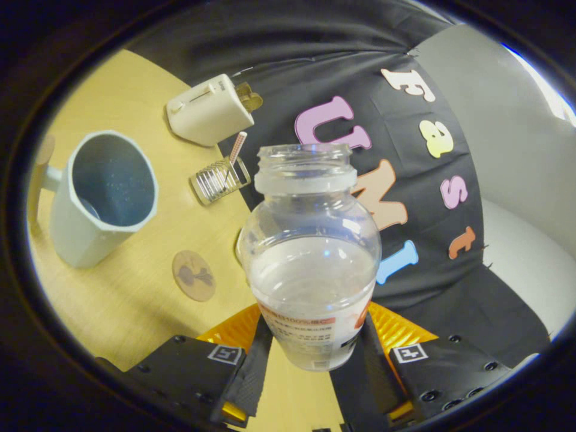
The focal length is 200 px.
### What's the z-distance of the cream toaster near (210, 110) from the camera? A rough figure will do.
That's 32cm.

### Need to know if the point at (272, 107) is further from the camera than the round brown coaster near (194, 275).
yes

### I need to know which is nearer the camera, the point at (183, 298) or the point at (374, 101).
The point at (183, 298) is closer.

